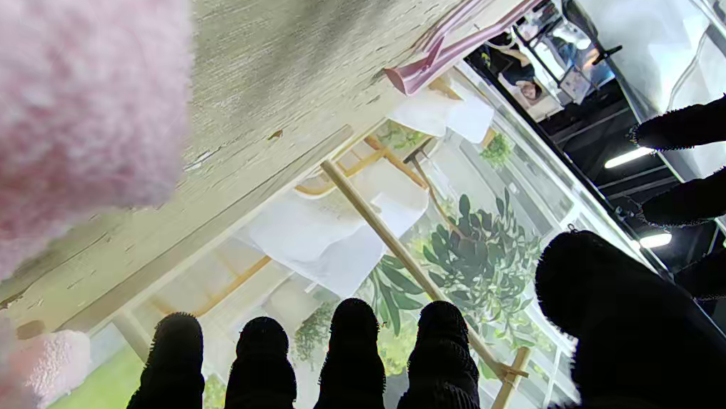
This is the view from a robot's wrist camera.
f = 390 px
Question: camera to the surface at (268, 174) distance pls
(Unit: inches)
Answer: 14.3

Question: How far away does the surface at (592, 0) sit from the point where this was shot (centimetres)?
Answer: 130.1

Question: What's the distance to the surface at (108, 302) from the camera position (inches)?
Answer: 11.6

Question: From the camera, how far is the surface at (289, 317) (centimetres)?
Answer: 60.9

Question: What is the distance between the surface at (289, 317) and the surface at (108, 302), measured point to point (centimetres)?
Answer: 34.1

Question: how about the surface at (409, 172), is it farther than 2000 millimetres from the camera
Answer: No.

